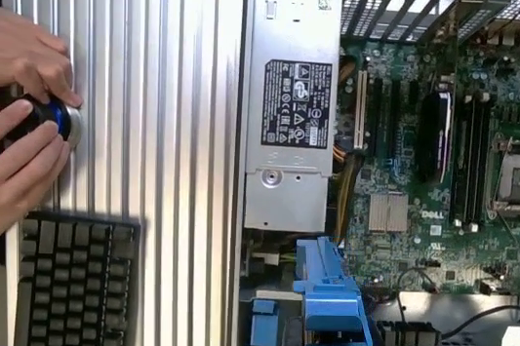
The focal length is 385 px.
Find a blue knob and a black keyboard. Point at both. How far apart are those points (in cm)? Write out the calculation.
Blue knob: at (57, 119), depth ≈ 41.6 cm
Black keyboard: at (72, 314), depth ≈ 43.2 cm
Difference in the image plane ≈ 21.9 cm
Depth difference = 43.2 − 41.6 = 1.6 cm
Straight-line distance = √(difference in the image plane² + depth difference²) = √(21.9² + 1.6²) = 22.0 cm
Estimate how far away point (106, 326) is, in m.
0.442
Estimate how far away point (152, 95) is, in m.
0.453
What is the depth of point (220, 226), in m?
0.469
